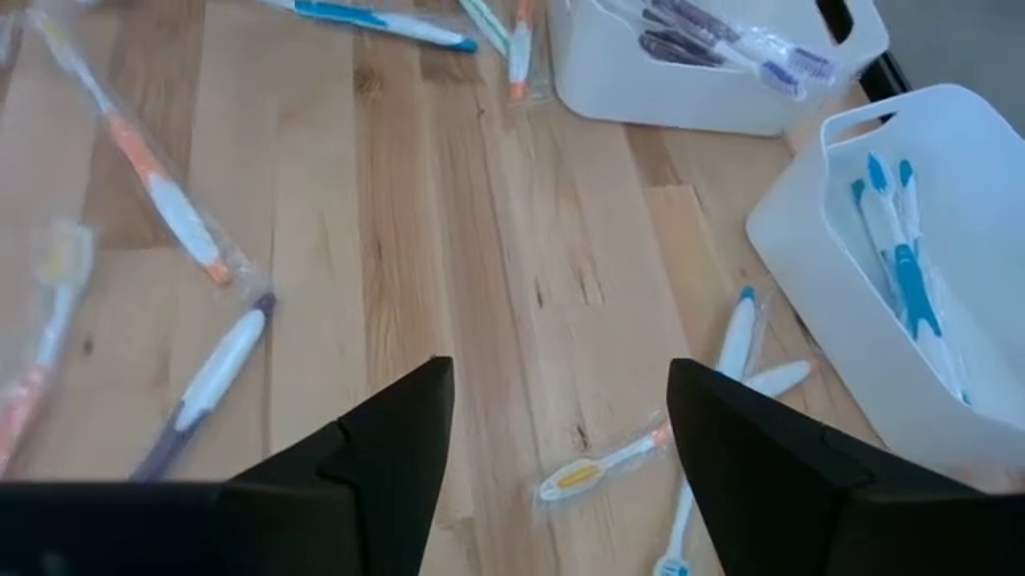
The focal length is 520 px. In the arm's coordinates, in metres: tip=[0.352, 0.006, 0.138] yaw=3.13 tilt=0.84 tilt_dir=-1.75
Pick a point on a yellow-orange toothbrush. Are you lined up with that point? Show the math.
Yellow-orange toothbrush: pixel (601, 466)
Going straight down, the gripper lands at: (471, 472)
Offset right in the image ≈ 0.064 m
Offset up in the image ≈ 0.005 m
Image right, in the arm's axes = (cos(yaw), sin(yaw)) = (cos(3.13), sin(3.13)) = (-1.000, 0.012)
Image up, in the arm's axes = (-sin(yaw), cos(yaw)) = (-0.012, -1.000)
Move = offset right × image right + offset up × image up = 0.064 × (-1.000, 0.012) + 0.005 × (-0.012, -1.000) = (-0.064, -0.004) m
New position = tip + move = (0.352, 0.006) + (-0.064, -0.004) = (0.288, 0.002) m
Length of the move = √((-0.064)² + (-0.004)²) = 0.064 m
Lined up (within 0.02 m)? 0.064 ≥ 0.02, so no
